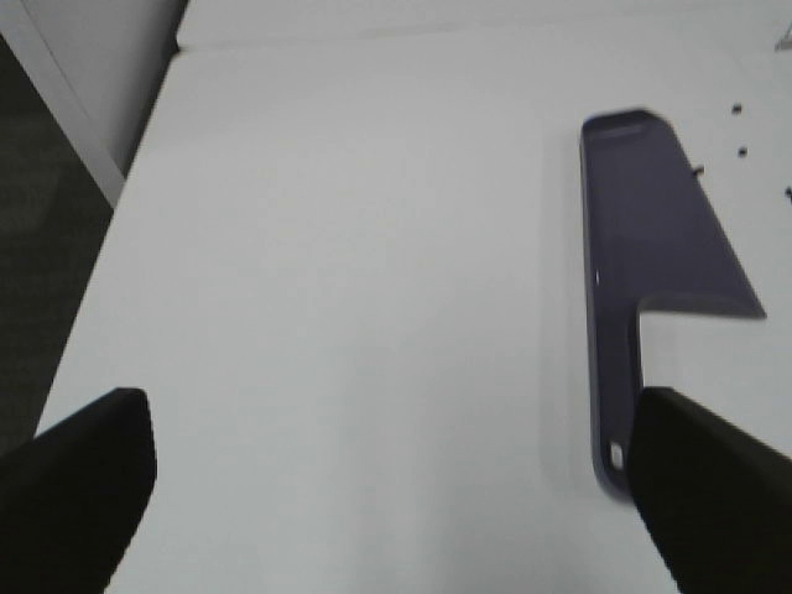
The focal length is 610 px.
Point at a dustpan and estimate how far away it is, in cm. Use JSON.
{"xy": [651, 235], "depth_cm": 46.1}
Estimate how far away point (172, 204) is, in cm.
52.0
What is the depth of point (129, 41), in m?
0.602
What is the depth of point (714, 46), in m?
0.589
